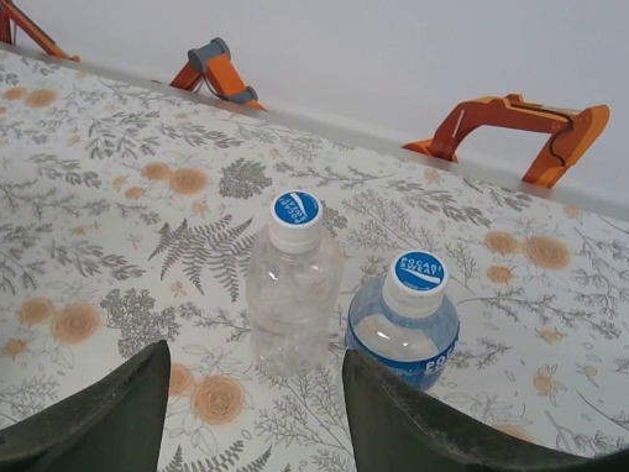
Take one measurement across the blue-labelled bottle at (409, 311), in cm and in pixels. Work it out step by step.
Real size ≈ 6.0 cm
Edges: (364, 284), (457, 340)
Apparent size = √((457 − 364)² + (340 − 284)²) = 109 px
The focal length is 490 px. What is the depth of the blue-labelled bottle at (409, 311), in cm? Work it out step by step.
Distance from the camera = focal length × real size / apparent size = 490 × 6.0 / 109 = 27.0 cm
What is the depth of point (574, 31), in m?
0.410
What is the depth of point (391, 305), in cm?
25.5
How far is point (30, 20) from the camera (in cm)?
69.3
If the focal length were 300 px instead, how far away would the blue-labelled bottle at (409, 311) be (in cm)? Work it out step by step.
Distance from the camera = focal length × real size / apparent size = 300 × 6.0 / 109 = 16.5 cm
